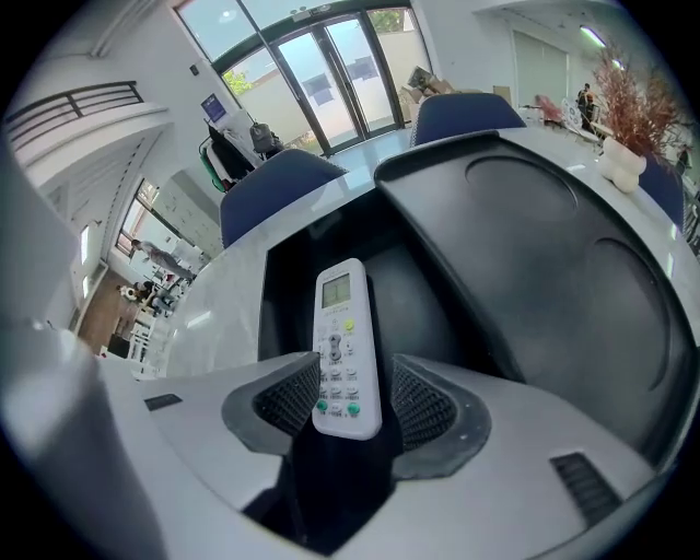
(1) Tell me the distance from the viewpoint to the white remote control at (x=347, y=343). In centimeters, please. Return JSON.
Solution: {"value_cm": 10.5}
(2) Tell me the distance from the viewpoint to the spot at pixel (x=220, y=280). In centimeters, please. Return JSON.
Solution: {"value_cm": 28.2}
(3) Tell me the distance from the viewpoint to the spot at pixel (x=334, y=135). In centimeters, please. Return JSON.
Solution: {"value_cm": 256.4}
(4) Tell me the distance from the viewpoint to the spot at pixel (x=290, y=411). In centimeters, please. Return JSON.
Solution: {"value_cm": 7.4}
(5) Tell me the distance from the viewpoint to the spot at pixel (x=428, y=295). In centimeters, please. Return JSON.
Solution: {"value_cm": 11.8}
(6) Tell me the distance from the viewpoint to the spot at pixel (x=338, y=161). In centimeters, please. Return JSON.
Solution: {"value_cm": 263.1}
